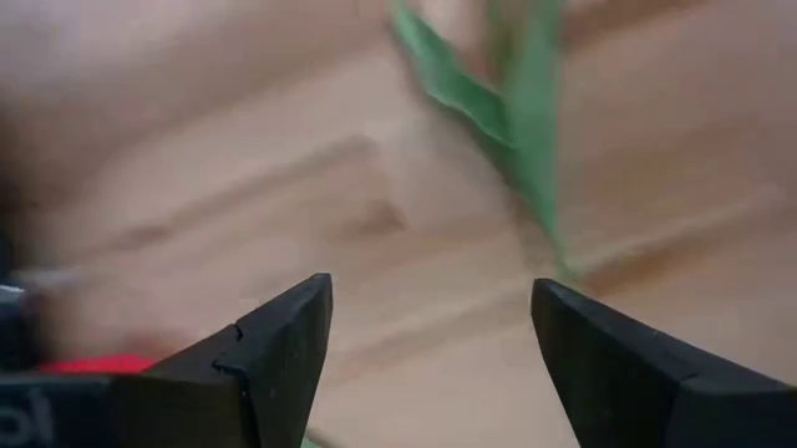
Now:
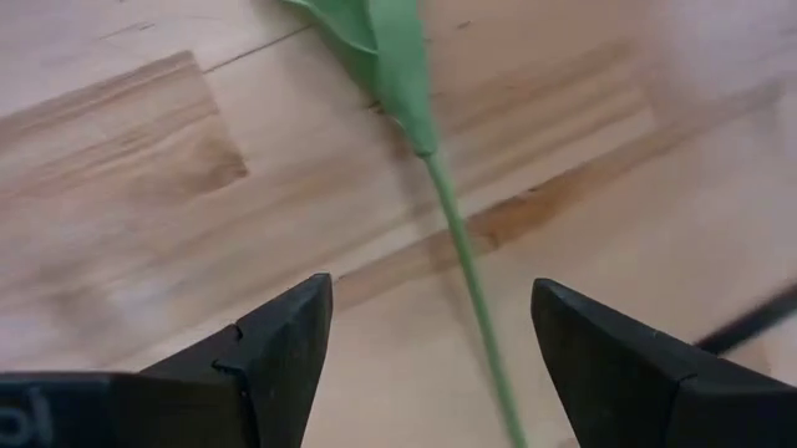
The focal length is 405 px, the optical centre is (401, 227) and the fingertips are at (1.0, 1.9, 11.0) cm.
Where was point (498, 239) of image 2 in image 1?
[601, 289]
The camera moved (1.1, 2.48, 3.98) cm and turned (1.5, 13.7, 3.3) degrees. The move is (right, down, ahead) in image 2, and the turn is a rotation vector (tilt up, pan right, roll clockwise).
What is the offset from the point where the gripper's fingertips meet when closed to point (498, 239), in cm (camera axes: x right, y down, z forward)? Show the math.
Same point in image 1: (601, 289)
Lens distortion: small
Without the rotation = (601, 289) rotated by (-1.5, -13.7, -3.3) degrees = (495, 286)
Disparity in y = 286 - 239 = 47 px
Pixels from centre = 286 - 227 = 59 px
Depth = (focal length * move down - pixels from centre * move ahead) / disparity = (405 * 2.48 - 59 * 3.98) / 47 = (1004.4 - 234.82) / 47 = 769.58 / 47 = 16.4 cm
Right of the camera = (x - centre x) * depth / focal length = (498 - 401) * 16.4 / 405 = 3.9 cm
Down from the camera = (y - centre y) * depth / focal length = (239 - 227) * 16.4 / 405 = 0.5 cm
From the fingertips = (right, down, depth) - fingertips = (3.9, 0.5, 16.4) - (1.0, 1.9, 11.0) = (2.9, -1.4, 5.4) cm
Between the fingers? no
